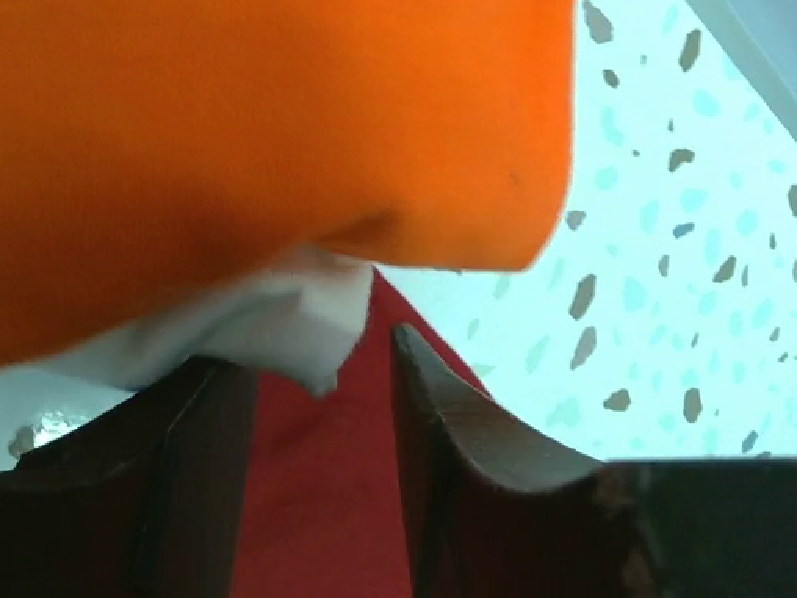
Q1. fingertips to the orange t-shirt at [274, 79] under 20 centimeters? (yes/no)
A1. yes

Q2. How far would my fingertips travel in a straight line to get to the red cloth at [323, 534] (centimeters)?
A2. About 9.3 centimeters.

